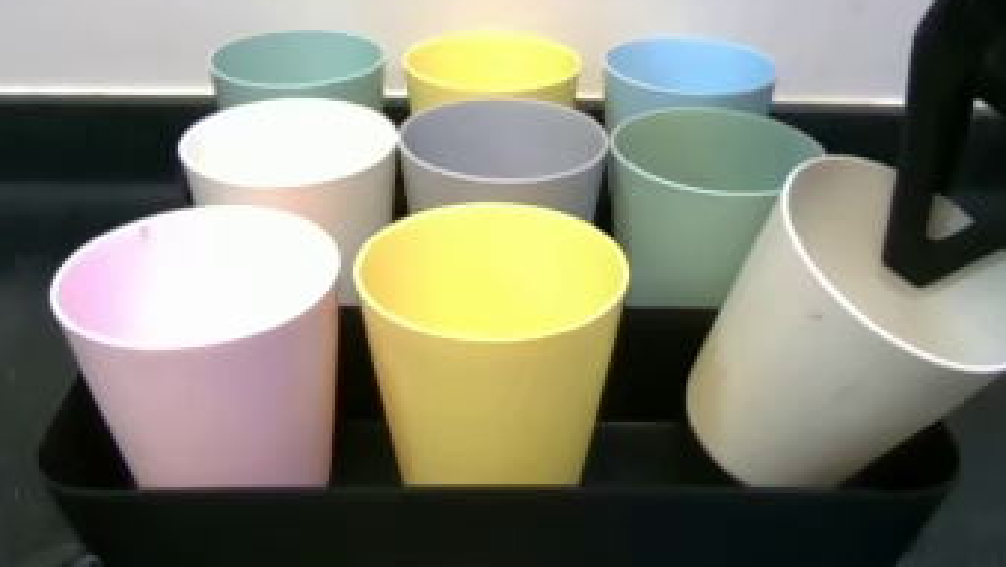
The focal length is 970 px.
Would choosing the white cup @ <844, 357> be an error if the request was for whichever of the white cup @ <844, 357> and the yellow cup @ <494, 280> is further right in the image? Answer: no
To stack the yellow cup @ <494, 280> on top of the white cup @ <844, 357>, which way across the picture must the yellow cup @ <494, 280> be moved, right or left? Answer: right
If I push the large pink cup @ <197, 295> from its right side, will it move toward the centre or away from the centre of the photo? Answer: away from the centre
